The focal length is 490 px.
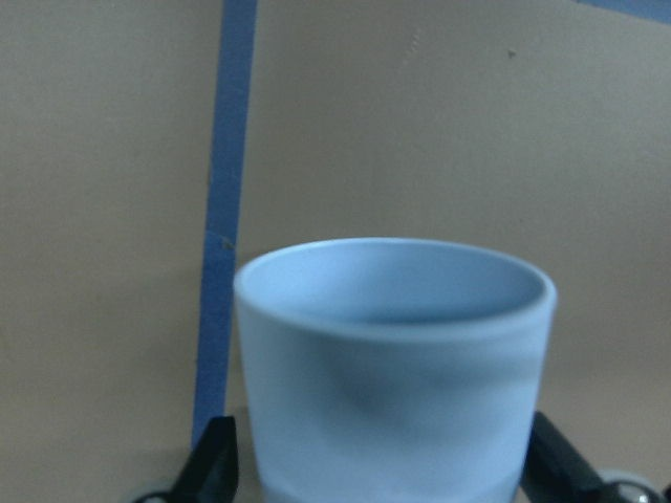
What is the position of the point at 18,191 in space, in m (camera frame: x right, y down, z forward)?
(-0.089, -0.017, 0.136)

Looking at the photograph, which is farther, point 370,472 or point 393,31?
point 393,31

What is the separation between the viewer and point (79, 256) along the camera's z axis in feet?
0.467

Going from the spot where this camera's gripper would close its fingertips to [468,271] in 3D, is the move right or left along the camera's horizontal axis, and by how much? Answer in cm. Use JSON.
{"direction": "right", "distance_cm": 3.4}

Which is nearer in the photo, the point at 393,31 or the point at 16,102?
the point at 16,102

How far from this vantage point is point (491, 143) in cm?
16.9

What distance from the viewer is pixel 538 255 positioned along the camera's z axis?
182mm

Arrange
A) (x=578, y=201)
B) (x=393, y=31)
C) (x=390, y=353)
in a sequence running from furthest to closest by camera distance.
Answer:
(x=578, y=201) → (x=393, y=31) → (x=390, y=353)

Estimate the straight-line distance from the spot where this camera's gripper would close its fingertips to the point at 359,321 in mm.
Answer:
35

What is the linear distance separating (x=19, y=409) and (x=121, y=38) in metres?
0.113

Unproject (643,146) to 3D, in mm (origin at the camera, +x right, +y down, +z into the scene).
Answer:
(117, -41, 185)

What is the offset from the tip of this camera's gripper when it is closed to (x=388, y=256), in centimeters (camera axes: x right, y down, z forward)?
(0.5, -5.7, 0.5)

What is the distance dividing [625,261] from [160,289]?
0.570ft

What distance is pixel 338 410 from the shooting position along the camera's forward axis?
126 mm

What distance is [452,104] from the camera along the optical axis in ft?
0.536

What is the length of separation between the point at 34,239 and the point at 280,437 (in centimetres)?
9.0

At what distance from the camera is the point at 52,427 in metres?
0.148

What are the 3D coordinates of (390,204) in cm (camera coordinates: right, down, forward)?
(1.8, -1.6, 16.4)

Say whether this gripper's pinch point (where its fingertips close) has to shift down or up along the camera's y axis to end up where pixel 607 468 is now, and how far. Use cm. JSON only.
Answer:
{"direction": "down", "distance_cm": 3.5}

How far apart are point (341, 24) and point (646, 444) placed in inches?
8.41

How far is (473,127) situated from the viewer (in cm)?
16.7

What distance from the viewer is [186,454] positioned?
6.30 inches

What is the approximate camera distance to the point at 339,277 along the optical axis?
16.2 cm

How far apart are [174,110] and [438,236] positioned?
9.5 centimetres

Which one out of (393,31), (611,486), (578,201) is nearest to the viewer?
(611,486)

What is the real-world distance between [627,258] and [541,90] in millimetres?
76
